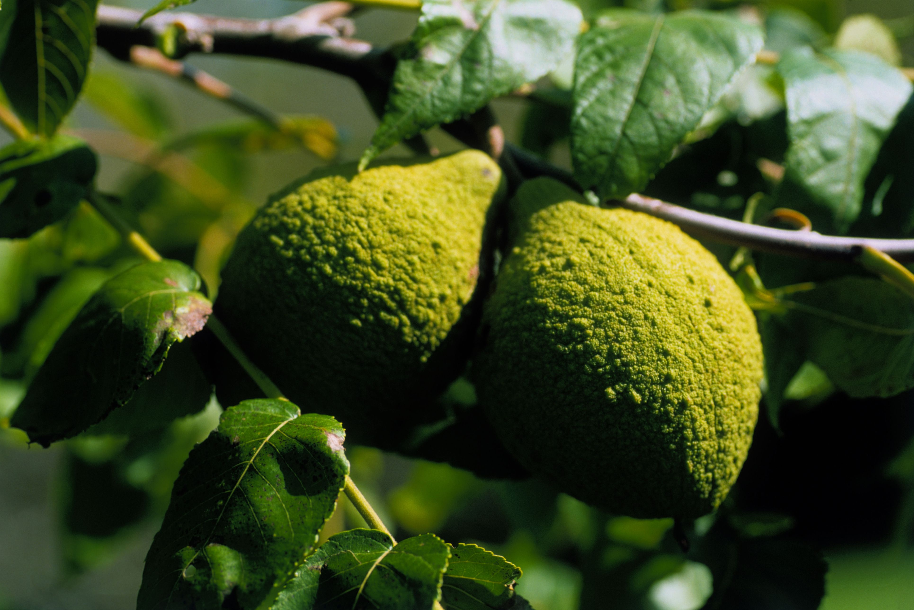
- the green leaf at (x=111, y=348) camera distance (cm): 13.3
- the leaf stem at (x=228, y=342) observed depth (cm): 14.3
